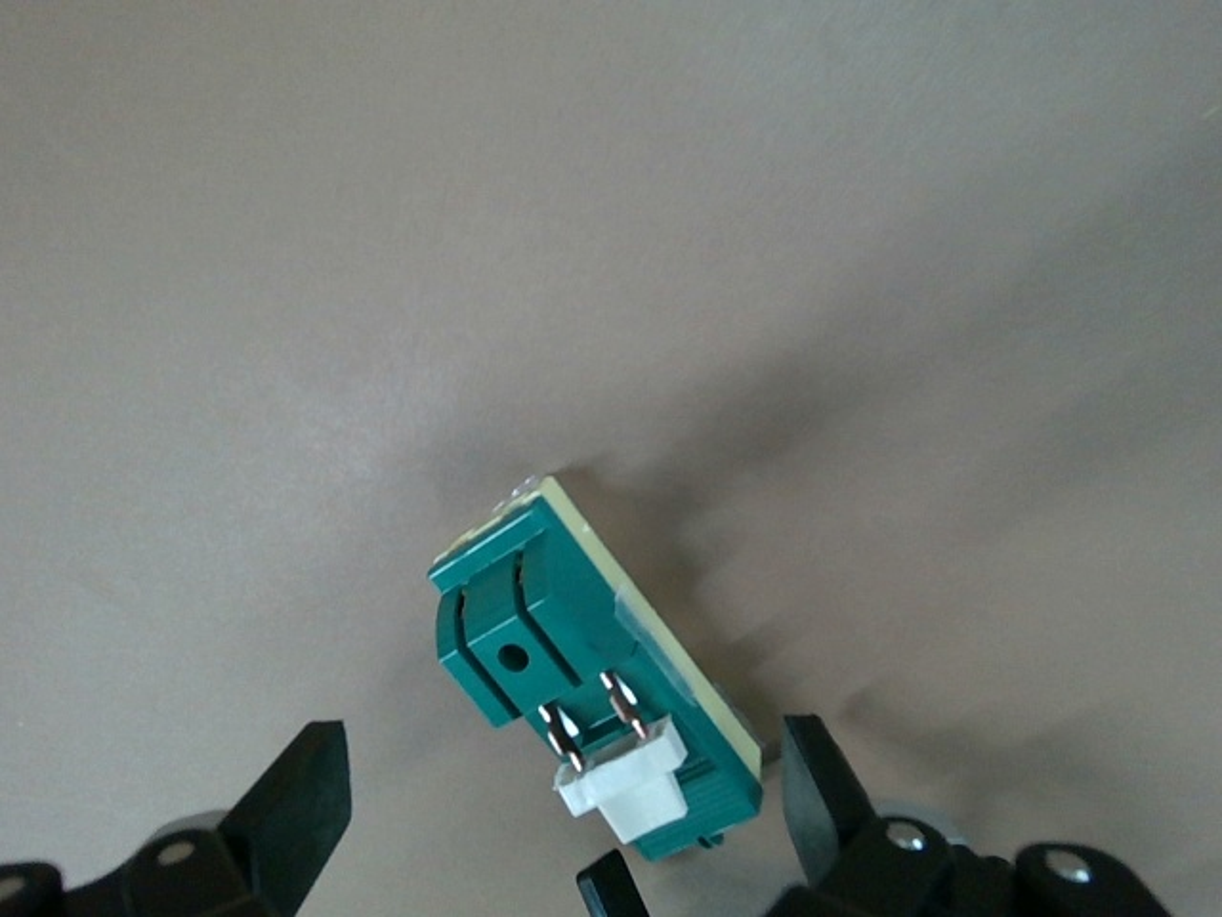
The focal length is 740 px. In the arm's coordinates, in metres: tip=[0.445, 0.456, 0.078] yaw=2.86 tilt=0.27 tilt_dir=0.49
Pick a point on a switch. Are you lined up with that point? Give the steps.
Switch: pixel (554, 631)
Spot straight below the gripper: (605, 632)
Offset right in the picture: about -0.012 m
Offset up in the picture: about 0.004 m
Picture right, in the arm's axes = (cos(yaw), sin(yaw)) = (cos(2.86), sin(2.86)) = (-0.961, 0.278)
Picture up, in the arm's axes = (-sin(yaw), cos(yaw)) = (-0.278, -0.961)
Move = offset right * picture right + offset up * picture up = -0.012 * (-0.961, 0.278) + 0.004 * (-0.278, -0.961) = (0.010, -0.007) m
New position = tip + move = (0.445, 0.456) + (0.010, -0.007) = (0.455, 0.449) m
Length of the move = sqrt(0.010^2 + (-0.007)^2) = 0.012 m
Lined up (within 0.02 m)? 0.012 < 0.02, so yes
